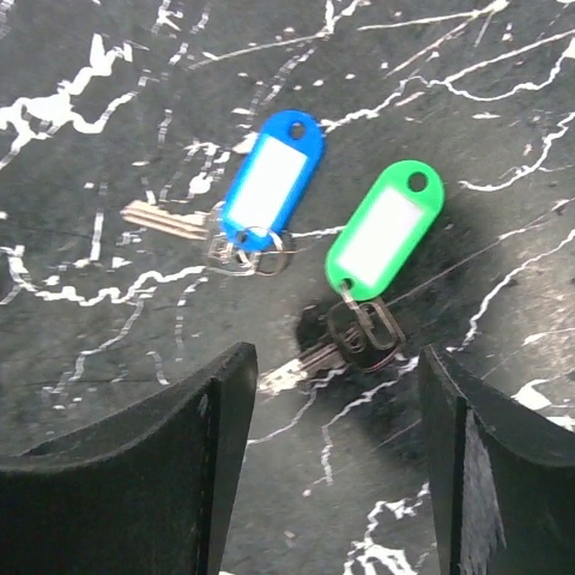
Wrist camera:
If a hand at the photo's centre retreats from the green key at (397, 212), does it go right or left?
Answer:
left
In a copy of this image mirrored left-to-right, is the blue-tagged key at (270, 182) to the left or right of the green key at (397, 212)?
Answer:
right
